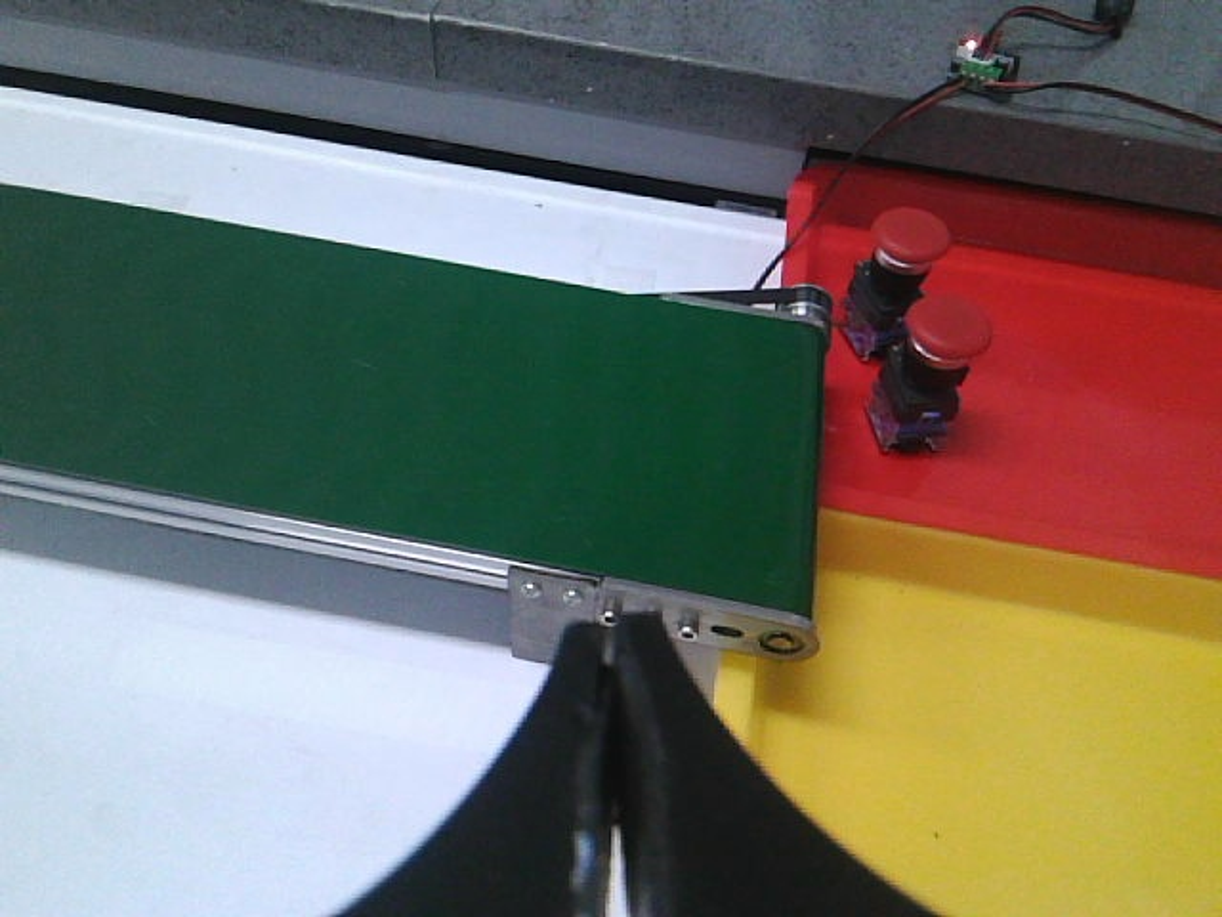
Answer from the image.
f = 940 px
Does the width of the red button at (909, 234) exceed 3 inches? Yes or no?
No.

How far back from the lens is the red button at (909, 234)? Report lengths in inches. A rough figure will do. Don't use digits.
Eighteen inches.

